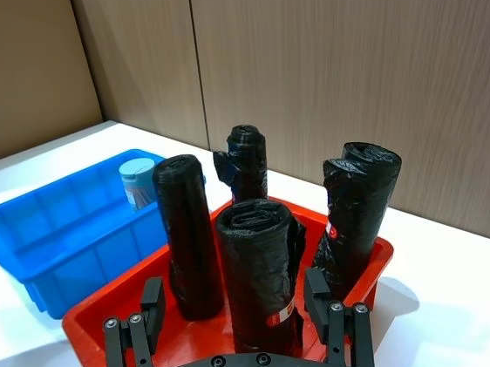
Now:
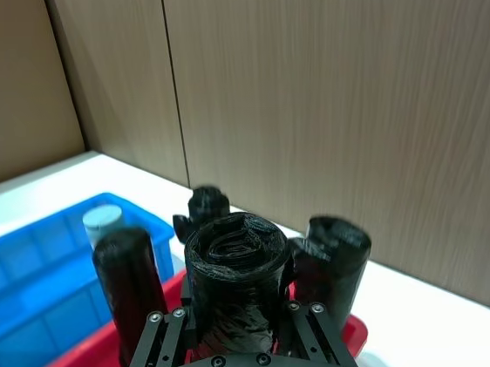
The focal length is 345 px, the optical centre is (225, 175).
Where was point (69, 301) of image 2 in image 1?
[116, 235]
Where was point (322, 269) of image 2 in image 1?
[357, 184]
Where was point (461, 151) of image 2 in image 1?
[478, 92]
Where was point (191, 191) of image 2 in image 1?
[211, 152]
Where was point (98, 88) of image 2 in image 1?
[117, 56]
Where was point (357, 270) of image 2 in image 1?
[388, 184]
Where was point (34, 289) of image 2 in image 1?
[74, 236]
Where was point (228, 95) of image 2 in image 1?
[251, 54]
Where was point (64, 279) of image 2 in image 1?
[100, 227]
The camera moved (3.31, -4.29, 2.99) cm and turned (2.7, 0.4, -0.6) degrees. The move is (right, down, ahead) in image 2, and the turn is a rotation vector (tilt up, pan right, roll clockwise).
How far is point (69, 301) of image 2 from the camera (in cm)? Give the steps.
Same point in image 1: (116, 235)
Lens distortion: small
With the camera's turn undone = (116, 235) rotated by (-2.7, -0.4, 0.6) degrees = (112, 251)
Shift in y = 251 - 301 = -50 px
Pixels from centre = 251 - 175 = 76 px
Depth = (focal length × move down - pixels from centre × move ahead) / shift = (345 × (-4.29) - 76 × 2.99) / (-50) = (-1480.05 - 227.24) / (-50) = -1707.29 / (-50) = 34.1 cm
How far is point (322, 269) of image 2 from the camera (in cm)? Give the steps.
Same point in image 1: (357, 184)
Lens distortion: small
With the camera's turn undone = (357, 184) rotated by (-2.7, -0.4, 0.6) degrees = (354, 202)
Shift in y = 202 - 269 = -67 px
Pixels from centre = 202 - 175 = 27 px
Depth = (focal length × move down - pixels from centre × move ahead) / shift = (345 × (-4.29) - 27 × 2.99) / (-67) = (-1480.05 - 80.73) / (-67) = -1560.78 / (-67) = 23.3 cm
